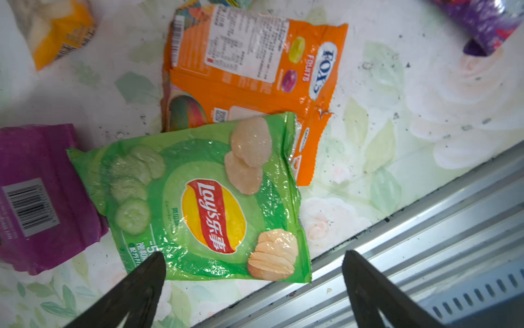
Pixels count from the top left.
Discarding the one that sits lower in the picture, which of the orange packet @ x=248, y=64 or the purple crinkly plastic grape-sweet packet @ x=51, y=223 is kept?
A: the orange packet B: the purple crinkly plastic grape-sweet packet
A
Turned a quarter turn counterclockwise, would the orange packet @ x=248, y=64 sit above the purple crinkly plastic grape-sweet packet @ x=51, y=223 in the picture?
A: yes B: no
A
